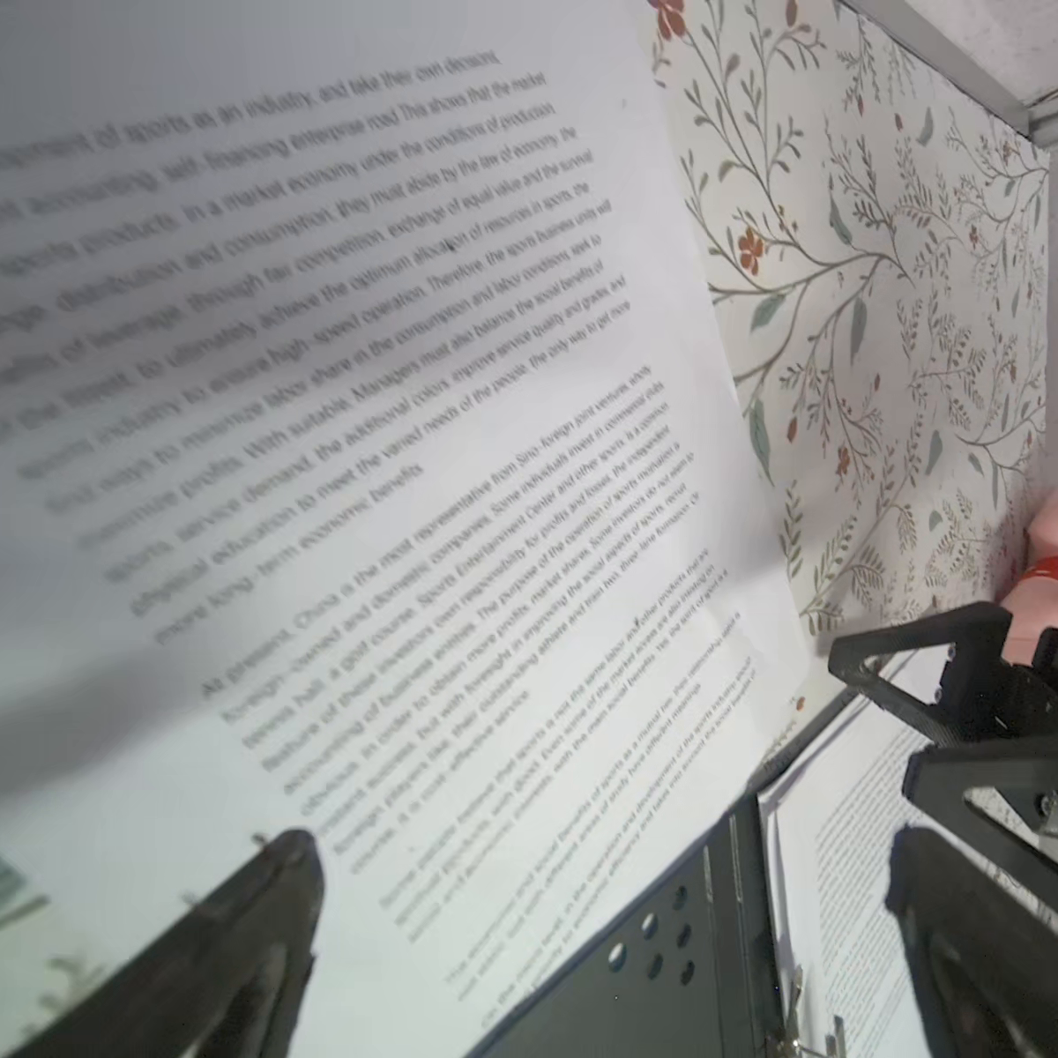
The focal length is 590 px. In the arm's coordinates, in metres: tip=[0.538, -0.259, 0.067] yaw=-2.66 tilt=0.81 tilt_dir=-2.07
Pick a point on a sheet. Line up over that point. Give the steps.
Sheet: at (297, 526)
Going straight down, the gripper lands at: (429, 738)
Gap right in the picture ~ -0.027 m
Gap up in the picture ~ 0.049 m
Picture right, in the arm's axes = (cos(yaw), sin(yaw)) = (cos(-2.66), sin(-2.66)) = (-0.886, -0.463)
Picture up, in the arm's axes = (-sin(yaw), cos(yaw)) = (0.463, -0.886)
Move = gap right * picture right + gap up * picture up = -0.027 * (-0.886, -0.463) + 0.049 * (0.463, -0.886) = (0.047, -0.031) m
Target = tip + move = (0.538, -0.259) + (0.047, -0.031) = (0.585, -0.290) m
Length of the move = sqrt(0.047**2 + (-0.031)**2) = 0.056 m
Lined up before the move (within 0.02 m)? 0.056 >= 0.02, so no
